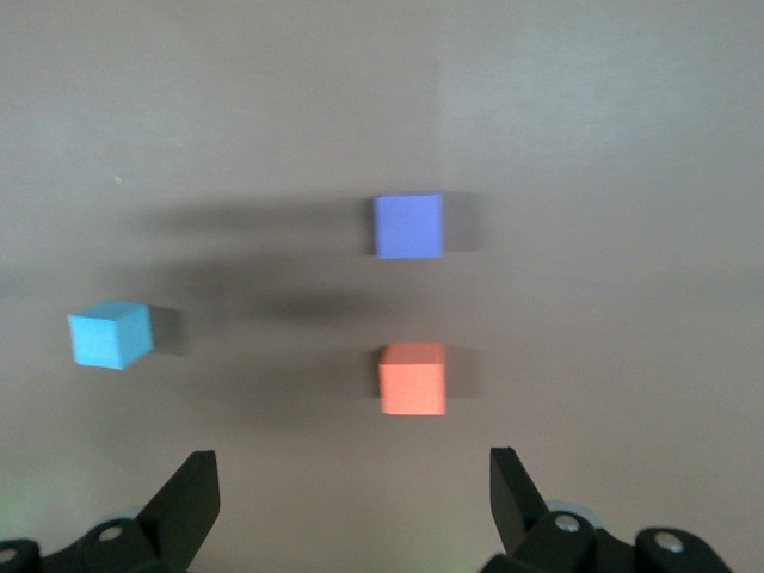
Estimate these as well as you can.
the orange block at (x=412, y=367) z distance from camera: 489 mm
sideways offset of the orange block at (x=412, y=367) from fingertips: 43 mm right
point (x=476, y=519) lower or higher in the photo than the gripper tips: lower
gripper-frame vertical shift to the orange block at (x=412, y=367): 61 mm down
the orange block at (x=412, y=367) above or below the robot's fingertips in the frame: above
